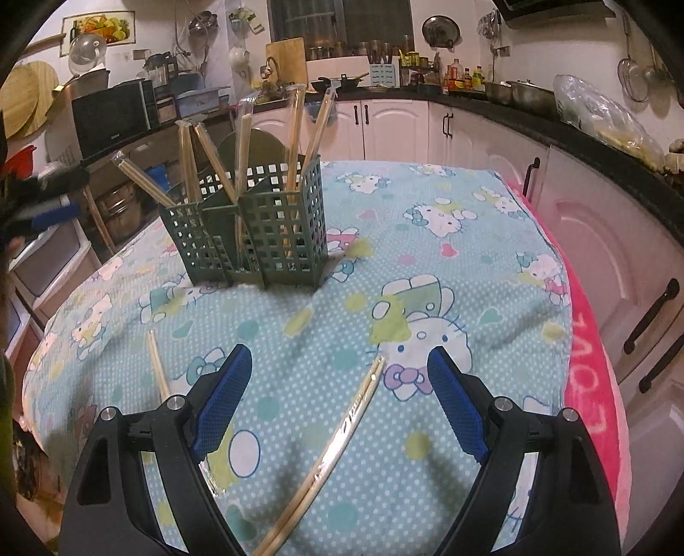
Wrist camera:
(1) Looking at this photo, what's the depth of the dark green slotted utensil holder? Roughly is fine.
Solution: roughly 241 millimetres
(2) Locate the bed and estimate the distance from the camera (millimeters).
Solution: no bed in this image
